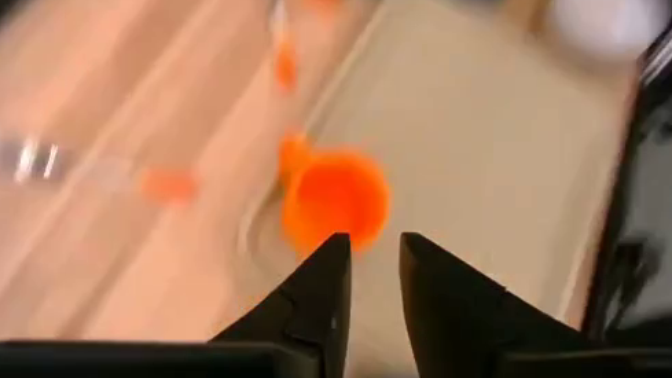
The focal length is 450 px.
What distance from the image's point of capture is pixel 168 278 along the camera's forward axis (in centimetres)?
41.8

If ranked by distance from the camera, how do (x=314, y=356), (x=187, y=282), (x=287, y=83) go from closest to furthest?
(x=314, y=356), (x=187, y=282), (x=287, y=83)

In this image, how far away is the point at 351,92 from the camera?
521 millimetres

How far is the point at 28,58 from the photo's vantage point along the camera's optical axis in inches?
16.88

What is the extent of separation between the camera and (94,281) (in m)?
0.40

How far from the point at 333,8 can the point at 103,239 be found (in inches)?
14.73

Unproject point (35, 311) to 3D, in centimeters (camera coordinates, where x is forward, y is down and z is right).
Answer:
(38.0, 10.6, -26.2)

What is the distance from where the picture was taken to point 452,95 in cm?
56.2

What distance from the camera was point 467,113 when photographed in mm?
562

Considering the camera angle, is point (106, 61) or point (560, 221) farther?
point (560, 221)

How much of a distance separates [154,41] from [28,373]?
500mm

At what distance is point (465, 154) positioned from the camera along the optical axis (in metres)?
0.55

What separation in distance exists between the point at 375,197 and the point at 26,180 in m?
0.33

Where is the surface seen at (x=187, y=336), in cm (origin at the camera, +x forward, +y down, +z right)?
(41.1, 13.6, -13.7)

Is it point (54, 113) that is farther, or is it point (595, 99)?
point (595, 99)

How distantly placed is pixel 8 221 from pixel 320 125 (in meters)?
0.32

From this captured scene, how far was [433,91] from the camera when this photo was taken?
0.56 m

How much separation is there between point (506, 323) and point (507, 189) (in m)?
0.52

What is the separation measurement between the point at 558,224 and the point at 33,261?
57.1cm

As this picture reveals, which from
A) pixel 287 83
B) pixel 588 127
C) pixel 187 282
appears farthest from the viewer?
pixel 588 127

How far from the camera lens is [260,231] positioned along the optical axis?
450 millimetres

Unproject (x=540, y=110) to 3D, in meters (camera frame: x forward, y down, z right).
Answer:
(0.597, -0.105, 0.273)

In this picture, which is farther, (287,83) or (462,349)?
(287,83)
